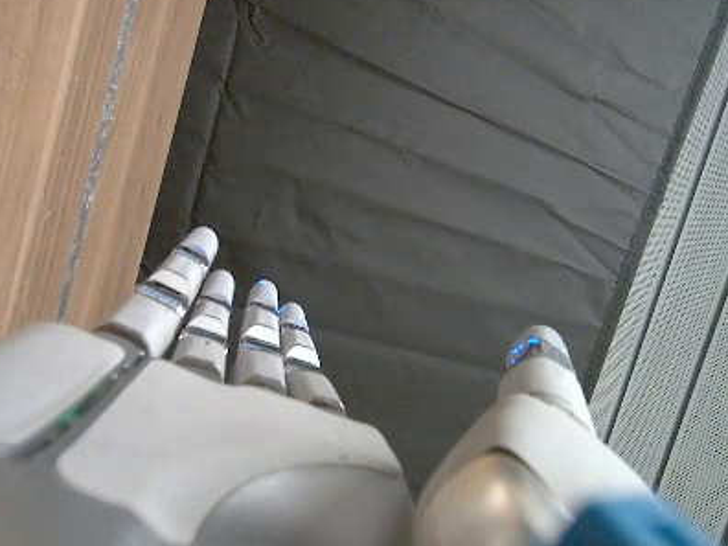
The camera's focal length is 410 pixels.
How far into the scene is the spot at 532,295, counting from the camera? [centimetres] Maybe 75.3 cm.
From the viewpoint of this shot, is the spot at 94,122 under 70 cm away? Yes.
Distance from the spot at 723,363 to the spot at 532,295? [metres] Just about 0.951 m.
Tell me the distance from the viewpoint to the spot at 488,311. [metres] Roughly 0.732 m.
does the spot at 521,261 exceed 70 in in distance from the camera No.
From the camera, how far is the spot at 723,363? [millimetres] Approximately 1294 mm.
